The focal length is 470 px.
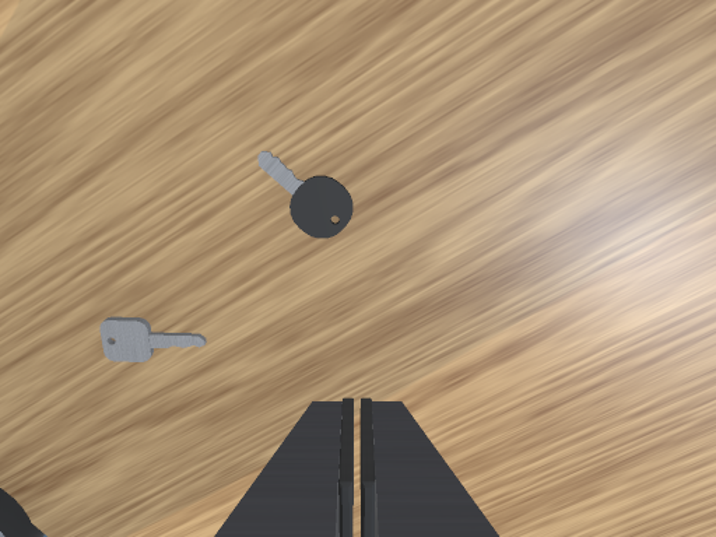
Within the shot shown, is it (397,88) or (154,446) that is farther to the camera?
(154,446)

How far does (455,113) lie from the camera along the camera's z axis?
199 mm

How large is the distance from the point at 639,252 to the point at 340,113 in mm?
155

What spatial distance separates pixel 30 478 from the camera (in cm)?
26.4

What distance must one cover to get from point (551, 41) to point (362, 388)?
0.597 ft

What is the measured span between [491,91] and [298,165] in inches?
3.44

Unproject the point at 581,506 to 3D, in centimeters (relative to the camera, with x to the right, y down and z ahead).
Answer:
(13.3, 14.3, 28.0)

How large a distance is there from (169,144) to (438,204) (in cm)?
12.0

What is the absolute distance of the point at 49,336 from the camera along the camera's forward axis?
232 millimetres

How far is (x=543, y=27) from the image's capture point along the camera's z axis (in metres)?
0.187

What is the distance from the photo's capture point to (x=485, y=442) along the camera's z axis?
26.1cm

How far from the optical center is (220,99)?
195mm

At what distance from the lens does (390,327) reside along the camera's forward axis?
234 millimetres

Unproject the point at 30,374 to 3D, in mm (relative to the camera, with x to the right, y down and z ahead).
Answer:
(-168, 54, 239)

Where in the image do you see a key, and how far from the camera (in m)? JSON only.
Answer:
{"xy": [312, 199], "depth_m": 0.207}

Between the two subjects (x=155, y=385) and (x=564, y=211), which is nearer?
(x=564, y=211)

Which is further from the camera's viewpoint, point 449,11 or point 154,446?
point 154,446

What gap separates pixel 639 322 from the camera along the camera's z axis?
0.236 meters
